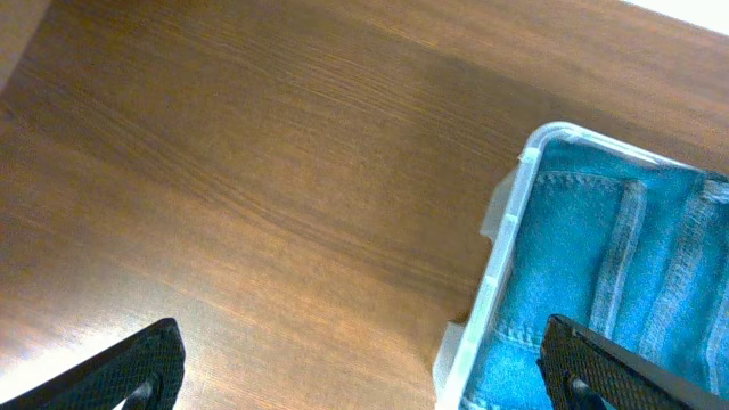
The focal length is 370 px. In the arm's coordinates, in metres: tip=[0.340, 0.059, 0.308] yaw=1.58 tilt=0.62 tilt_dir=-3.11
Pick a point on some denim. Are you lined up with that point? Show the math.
Denim: at (621, 265)
Going straight down, the gripper lands at: (369, 283)
Offset right in the image ~ 0.188 m
Offset up in the image ~ 0.020 m
Image right, in the arm's axes = (cos(yaw), sin(yaw)) = (cos(1.58), sin(1.58)) = (-0.009, 1.000)
Image up, in the arm's axes = (-sin(yaw), cos(yaw)) = (-1.000, -0.009)
Move = offset right * image right + offset up * image up = 0.188 * (-0.009, 1.000) + 0.020 * (-1.000, -0.009) = (-0.022, 0.188) m
Goal = tip + move = (0.340, 0.059) + (-0.022, 0.188) = (0.318, 0.247) m
Distance to move = sqrt((-0.022)**2 + 0.188**2) = 0.189 m
Lined up (within 0.02 m)? 0.189 >= 0.02, so no
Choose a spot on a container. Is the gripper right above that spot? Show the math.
Container: at (459, 345)
Going straight down, the gripper lands at: (369, 283)
Offset right in the image ~ 0.070 m
Offset up in the image ~ -0.041 m
Image right, in the arm's axes = (cos(yaw), sin(yaw)) = (cos(1.58), sin(1.58)) = (-0.009, 1.000)
Image up, in the arm's axes = (-sin(yaw), cos(yaw)) = (-1.000, -0.009)
Move = offset right * image right + offset up * image up = 0.070 * (-0.009, 1.000) + (-0.041) * (-1.000, -0.009) = (0.040, 0.070) m
Goal = tip + move = (0.340, 0.059) + (0.040, 0.070) = (0.380, 0.129) m
Distance to move = sqrt(0.040**2 + 0.070**2) = 0.081 m
Lined up (within 0.02 m)? 0.081 >= 0.02, so no
